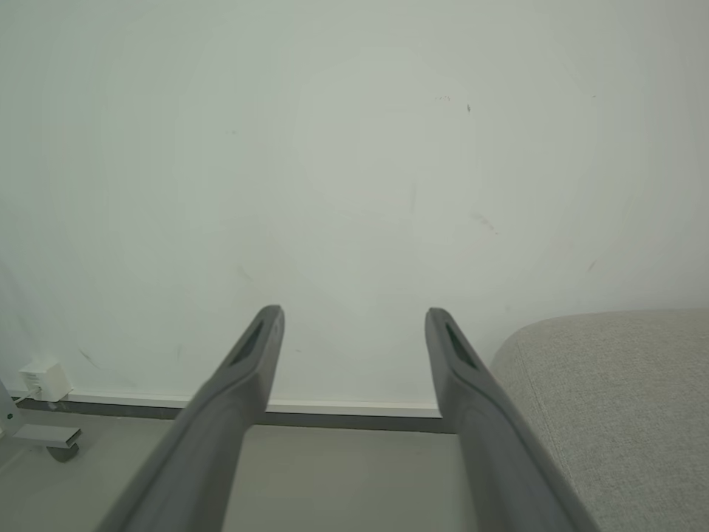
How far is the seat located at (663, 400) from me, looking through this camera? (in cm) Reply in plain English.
Roughly 27.8 centimetres from the viewpoint.
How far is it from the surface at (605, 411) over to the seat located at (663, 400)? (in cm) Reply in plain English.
It's about 4.6 centimetres.
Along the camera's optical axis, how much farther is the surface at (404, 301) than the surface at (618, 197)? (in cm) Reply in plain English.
The gap is 12.4 centimetres.
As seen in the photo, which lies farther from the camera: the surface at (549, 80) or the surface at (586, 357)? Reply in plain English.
It would be the surface at (549, 80).
